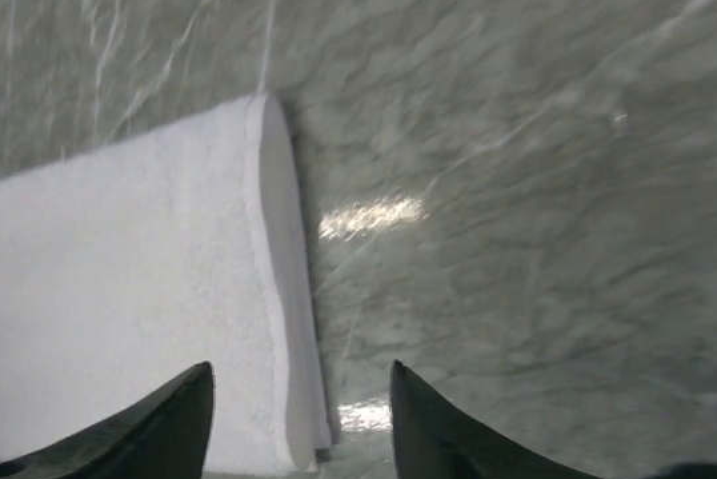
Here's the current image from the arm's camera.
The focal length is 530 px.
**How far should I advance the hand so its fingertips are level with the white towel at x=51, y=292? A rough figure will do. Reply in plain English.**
Around 12 cm forward.

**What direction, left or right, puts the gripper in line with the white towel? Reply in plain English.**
Left for the white towel.

